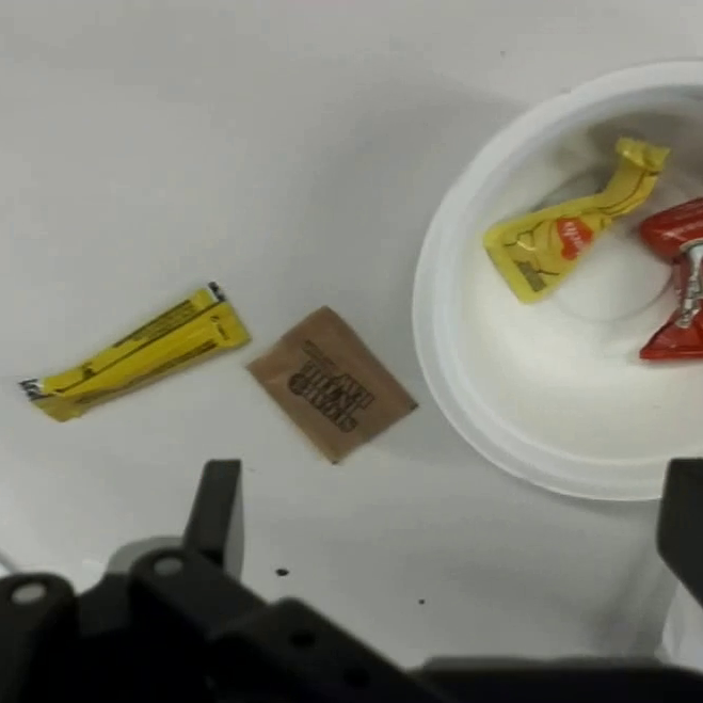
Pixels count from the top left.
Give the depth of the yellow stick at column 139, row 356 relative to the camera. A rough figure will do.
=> about 35 cm
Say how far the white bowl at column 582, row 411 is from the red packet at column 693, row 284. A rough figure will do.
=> about 6 cm
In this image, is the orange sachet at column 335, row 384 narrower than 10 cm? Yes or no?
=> yes
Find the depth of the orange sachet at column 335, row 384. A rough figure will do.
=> about 34 cm
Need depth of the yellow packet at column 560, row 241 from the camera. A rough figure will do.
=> about 29 cm
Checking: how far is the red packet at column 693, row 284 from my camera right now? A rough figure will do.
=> about 30 cm
